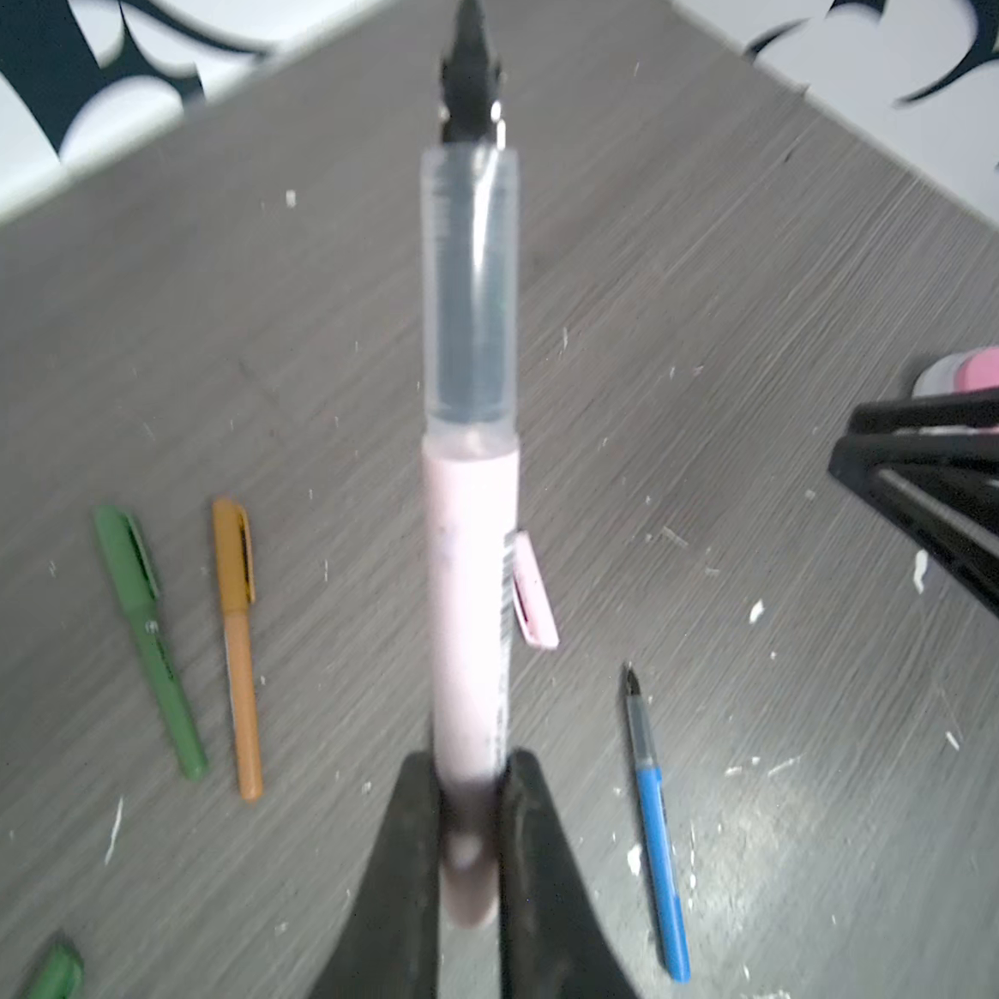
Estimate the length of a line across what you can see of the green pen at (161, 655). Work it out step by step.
True size ≈ 13.7 cm
Endpoints: (107, 505), (204, 773)
Size in pixels = √((204 − 107)² + (773 − 505)²) = 285 px
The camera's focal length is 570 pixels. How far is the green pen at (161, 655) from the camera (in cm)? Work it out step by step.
Depth = focal length × true size / size in pixels = 570 × 13.7 / 285 = 27.4 cm
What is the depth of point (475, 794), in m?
0.079
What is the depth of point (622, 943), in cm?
26.2
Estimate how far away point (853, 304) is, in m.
0.408
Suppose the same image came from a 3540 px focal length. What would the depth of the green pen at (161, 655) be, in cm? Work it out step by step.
Depth = focal length × true size / size in pixels = 3540 × 13.7 / 285 = 170.2 cm
